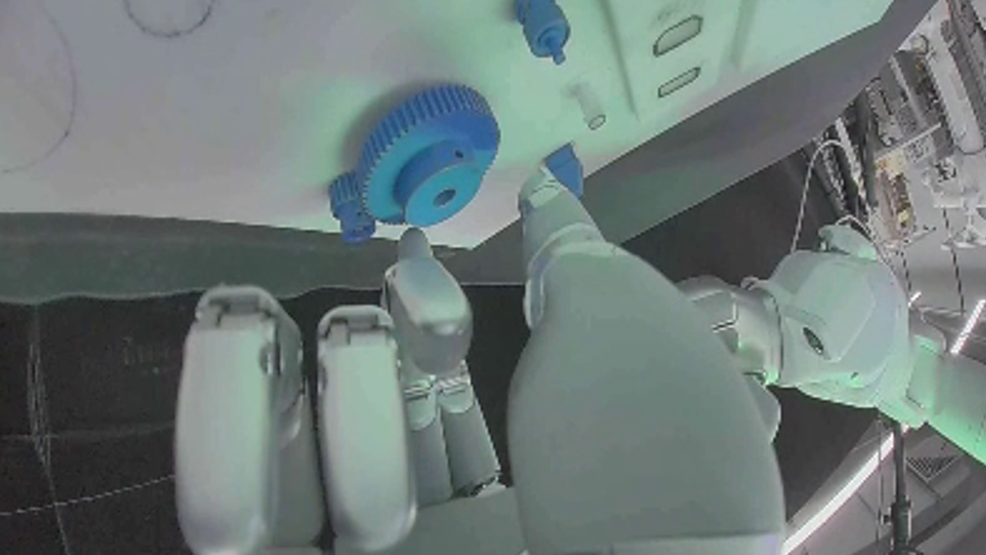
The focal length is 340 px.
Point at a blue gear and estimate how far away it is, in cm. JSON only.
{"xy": [434, 161], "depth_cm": 12.2}
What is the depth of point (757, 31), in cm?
12.4
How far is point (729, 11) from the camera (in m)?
0.114
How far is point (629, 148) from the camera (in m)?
0.237
